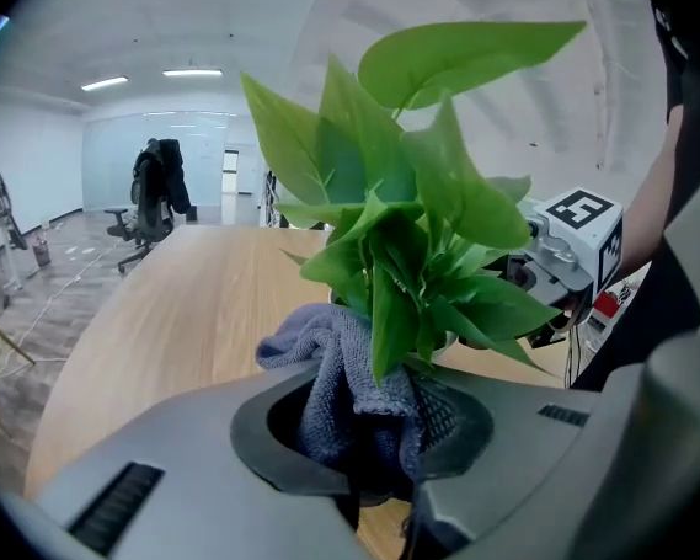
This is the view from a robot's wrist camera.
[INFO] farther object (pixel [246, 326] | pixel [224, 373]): pixel [246, 326]
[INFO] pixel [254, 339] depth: 8 in
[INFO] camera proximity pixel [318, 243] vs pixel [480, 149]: pixel [318, 243]
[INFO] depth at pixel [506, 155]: 140 in
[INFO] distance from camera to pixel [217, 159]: 126 in
